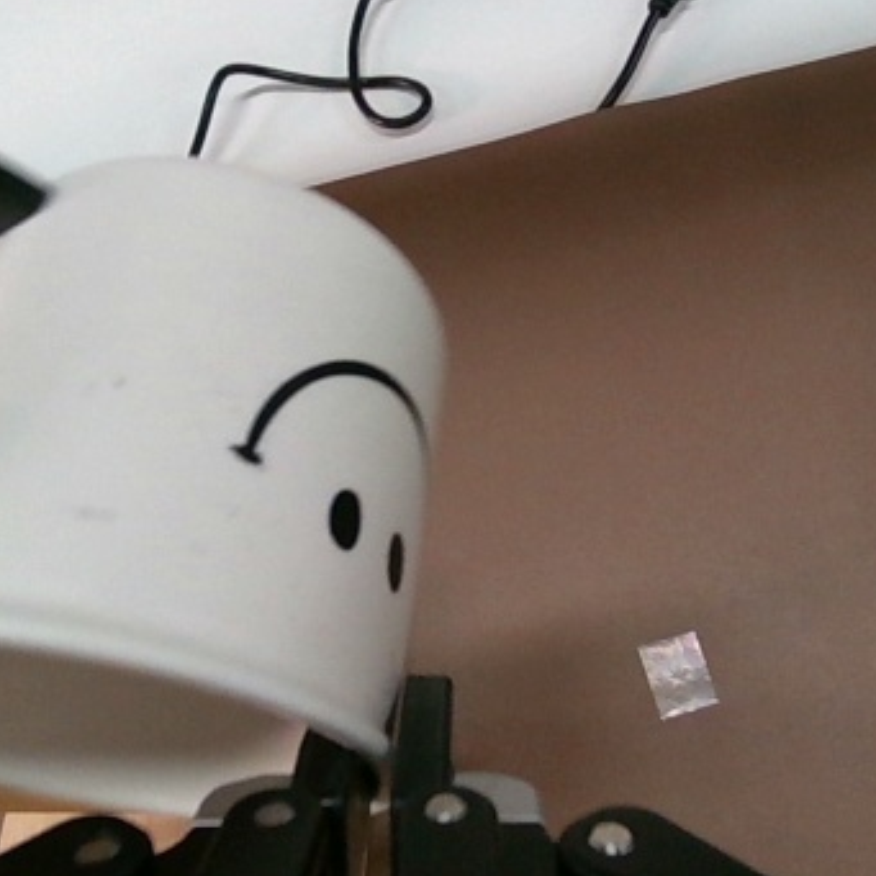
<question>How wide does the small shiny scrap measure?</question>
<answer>approx. 25 mm</answer>
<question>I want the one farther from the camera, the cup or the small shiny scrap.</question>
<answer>the small shiny scrap</answer>
